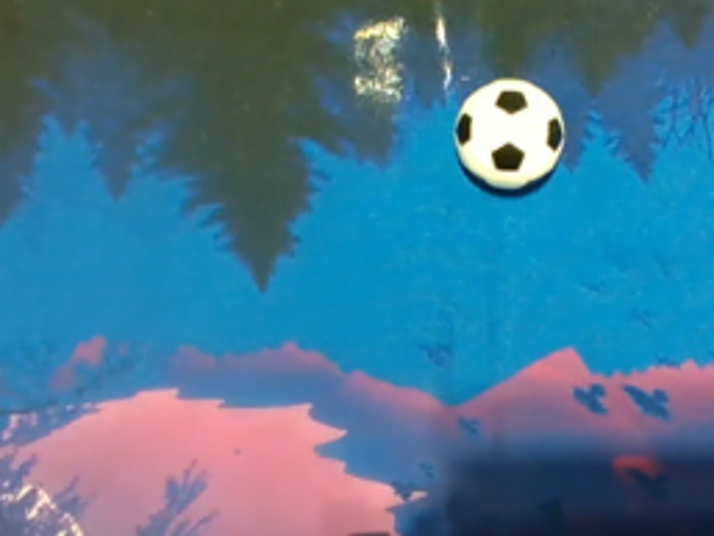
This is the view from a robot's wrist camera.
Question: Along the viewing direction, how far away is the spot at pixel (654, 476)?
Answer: 42.3 cm

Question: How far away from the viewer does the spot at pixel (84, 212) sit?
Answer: 43.4 cm

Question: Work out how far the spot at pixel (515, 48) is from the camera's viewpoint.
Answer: 42.0 cm

